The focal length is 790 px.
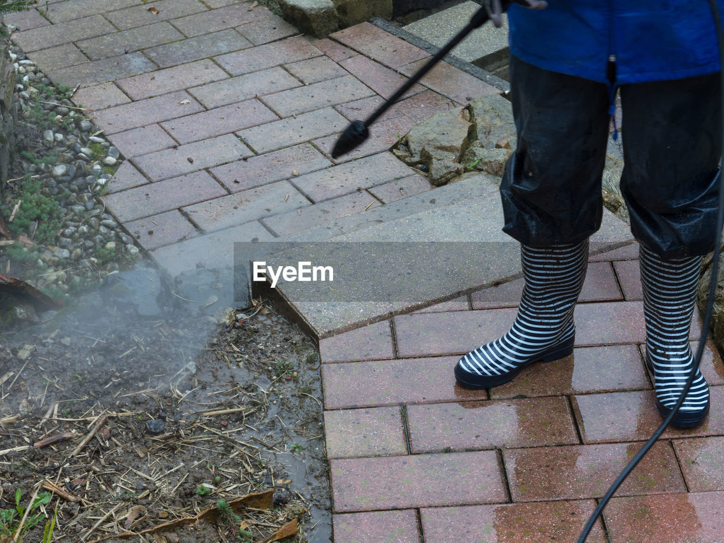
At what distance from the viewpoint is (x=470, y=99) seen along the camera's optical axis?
12.8 feet

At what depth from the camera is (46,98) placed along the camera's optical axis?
4034 millimetres

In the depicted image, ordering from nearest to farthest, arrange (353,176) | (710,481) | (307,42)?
(710,481) < (353,176) < (307,42)

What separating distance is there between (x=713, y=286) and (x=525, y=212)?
492 mm

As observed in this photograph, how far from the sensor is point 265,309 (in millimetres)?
2740

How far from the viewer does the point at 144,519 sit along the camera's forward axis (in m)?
1.98

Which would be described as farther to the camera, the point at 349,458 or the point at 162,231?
the point at 162,231

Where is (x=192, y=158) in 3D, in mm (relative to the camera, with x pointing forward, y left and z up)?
(3582, 774, 515)

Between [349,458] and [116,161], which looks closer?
[349,458]

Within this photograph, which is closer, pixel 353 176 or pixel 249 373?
pixel 249 373

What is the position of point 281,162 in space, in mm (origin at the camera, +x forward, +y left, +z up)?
(3554, 364, 496)

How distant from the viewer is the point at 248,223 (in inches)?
124

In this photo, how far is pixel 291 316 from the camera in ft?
8.76

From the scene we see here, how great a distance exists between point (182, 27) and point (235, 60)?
0.58 m

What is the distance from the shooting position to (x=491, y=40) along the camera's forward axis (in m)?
4.79

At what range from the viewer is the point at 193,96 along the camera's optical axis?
13.3 feet

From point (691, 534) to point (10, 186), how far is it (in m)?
2.98

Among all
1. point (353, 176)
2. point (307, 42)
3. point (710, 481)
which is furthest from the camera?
point (307, 42)

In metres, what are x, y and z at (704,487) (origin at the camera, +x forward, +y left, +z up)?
(2.00, -0.87, -0.55)

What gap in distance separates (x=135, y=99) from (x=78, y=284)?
1457 millimetres

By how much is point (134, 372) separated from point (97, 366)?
122mm

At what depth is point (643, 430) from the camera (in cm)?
216

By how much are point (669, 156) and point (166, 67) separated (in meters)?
3.21
